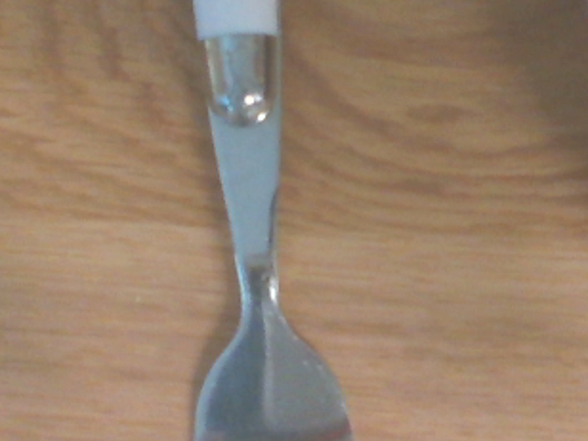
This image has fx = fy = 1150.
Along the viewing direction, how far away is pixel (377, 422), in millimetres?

185 mm

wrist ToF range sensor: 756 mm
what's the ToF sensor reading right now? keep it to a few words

756 mm

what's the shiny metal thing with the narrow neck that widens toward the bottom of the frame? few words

a piece of metal cutlery

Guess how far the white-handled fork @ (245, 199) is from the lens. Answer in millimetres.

181 mm

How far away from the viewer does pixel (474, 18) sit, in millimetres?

184 mm

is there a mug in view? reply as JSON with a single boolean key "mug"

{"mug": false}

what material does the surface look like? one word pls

Wood

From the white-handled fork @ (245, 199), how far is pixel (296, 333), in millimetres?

23 mm

